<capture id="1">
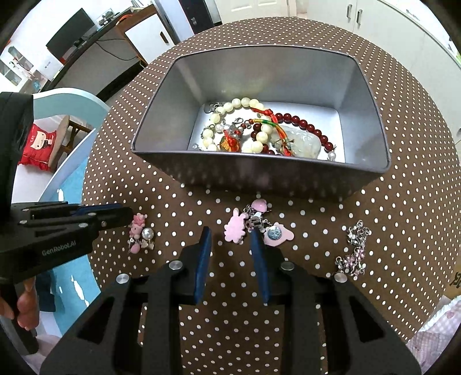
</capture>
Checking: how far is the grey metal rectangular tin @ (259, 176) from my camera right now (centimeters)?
9.8

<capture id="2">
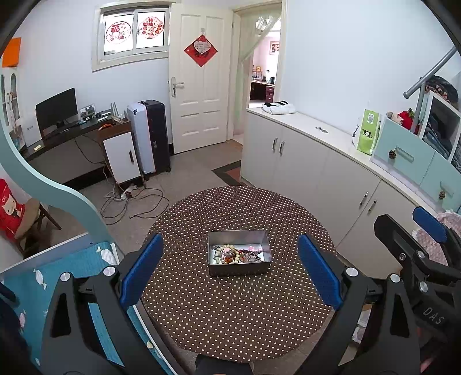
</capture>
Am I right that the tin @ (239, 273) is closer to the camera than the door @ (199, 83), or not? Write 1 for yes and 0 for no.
1

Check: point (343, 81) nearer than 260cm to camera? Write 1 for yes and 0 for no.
1

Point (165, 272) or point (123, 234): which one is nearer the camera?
point (165, 272)

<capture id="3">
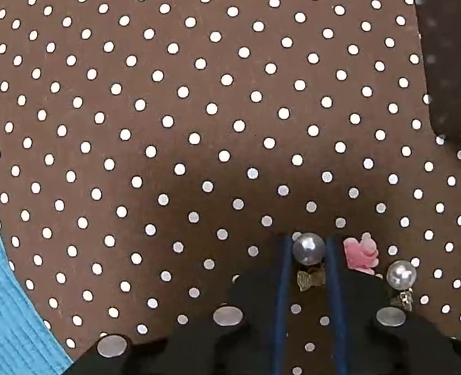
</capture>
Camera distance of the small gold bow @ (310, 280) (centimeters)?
13.0

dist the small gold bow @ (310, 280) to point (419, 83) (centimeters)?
8.8

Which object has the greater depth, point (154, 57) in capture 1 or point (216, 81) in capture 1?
point (154, 57) in capture 1

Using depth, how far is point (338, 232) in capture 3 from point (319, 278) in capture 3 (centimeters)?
1.8

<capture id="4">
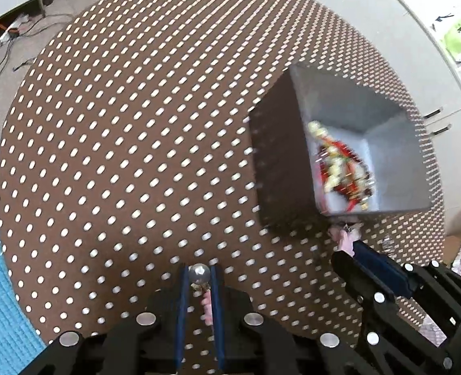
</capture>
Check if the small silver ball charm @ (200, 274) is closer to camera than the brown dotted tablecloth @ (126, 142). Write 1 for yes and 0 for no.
1

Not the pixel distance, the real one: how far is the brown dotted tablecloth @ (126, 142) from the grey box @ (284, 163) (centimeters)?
10.5

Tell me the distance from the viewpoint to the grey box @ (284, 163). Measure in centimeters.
14.6

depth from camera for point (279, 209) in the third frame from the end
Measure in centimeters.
58.9

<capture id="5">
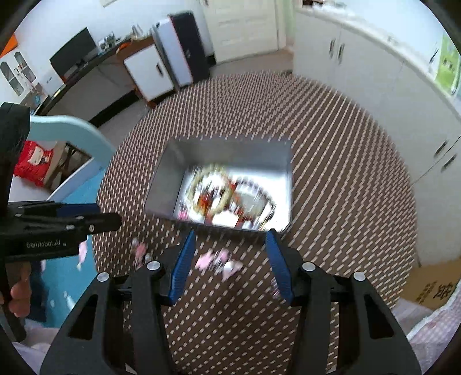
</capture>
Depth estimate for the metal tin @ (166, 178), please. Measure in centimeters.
21.2

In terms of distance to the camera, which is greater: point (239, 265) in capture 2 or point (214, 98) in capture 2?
point (214, 98) in capture 2

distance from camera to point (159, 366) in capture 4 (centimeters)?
5.7

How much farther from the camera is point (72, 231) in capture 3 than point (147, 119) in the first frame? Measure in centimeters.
2.7

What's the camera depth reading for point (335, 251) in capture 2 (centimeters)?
44.8

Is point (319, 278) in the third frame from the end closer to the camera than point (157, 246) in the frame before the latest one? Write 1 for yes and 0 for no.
1

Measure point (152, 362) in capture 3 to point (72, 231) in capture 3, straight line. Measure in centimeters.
7.4

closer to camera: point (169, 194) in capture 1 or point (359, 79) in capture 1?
point (359, 79) in capture 1

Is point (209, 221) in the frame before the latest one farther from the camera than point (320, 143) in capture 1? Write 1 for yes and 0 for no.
1

